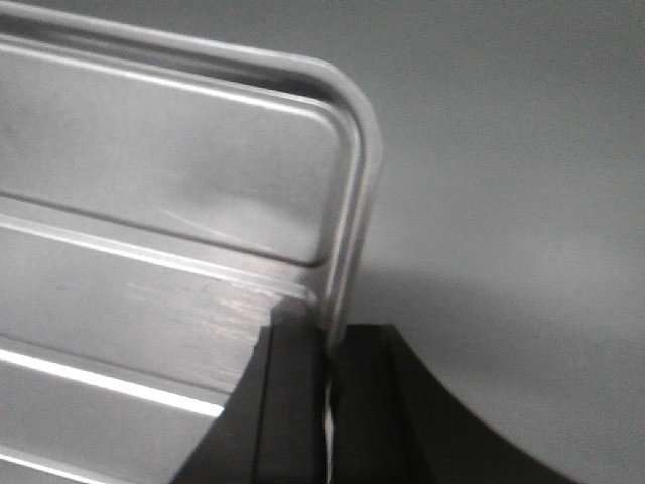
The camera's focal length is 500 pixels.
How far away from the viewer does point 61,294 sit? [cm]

14.3 cm.

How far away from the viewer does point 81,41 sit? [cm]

12.3 cm.

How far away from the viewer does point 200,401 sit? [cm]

14.5 cm.

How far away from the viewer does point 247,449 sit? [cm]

7.3 cm.

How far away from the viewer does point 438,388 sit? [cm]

8.7 cm.

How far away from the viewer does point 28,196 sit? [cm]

13.9 cm.

